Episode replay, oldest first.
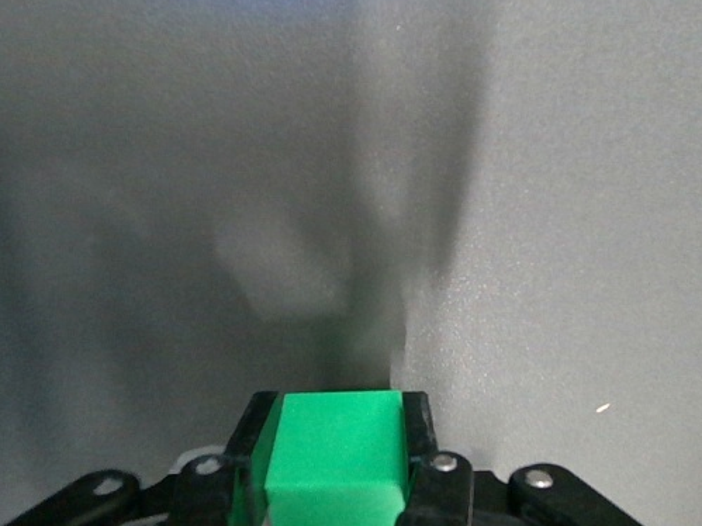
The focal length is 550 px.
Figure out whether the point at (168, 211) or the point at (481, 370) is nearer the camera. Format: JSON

{"estimate": "point at (168, 211)"}

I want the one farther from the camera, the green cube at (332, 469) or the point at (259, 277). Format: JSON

{"estimate": "point at (259, 277)"}

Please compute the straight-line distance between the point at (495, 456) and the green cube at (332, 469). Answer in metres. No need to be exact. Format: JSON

{"estimate_m": 0.08}

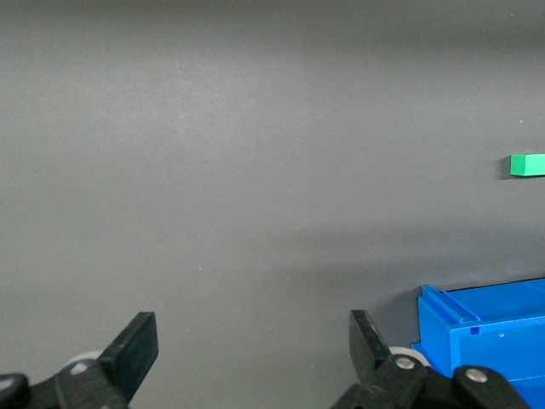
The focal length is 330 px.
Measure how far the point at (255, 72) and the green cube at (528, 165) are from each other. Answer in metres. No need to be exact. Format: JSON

{"estimate_m": 0.49}

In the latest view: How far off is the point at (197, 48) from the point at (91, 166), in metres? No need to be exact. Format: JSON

{"estimate_m": 0.27}

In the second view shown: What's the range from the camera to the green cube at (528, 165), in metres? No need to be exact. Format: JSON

{"estimate_m": 0.56}

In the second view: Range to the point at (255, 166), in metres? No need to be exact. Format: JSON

{"estimate_m": 0.57}

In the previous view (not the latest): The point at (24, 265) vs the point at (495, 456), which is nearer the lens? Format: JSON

{"estimate": "point at (24, 265)"}

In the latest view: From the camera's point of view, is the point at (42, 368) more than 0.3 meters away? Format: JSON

{"estimate": true}

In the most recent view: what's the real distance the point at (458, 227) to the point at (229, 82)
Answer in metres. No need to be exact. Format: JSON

{"estimate_m": 0.48}

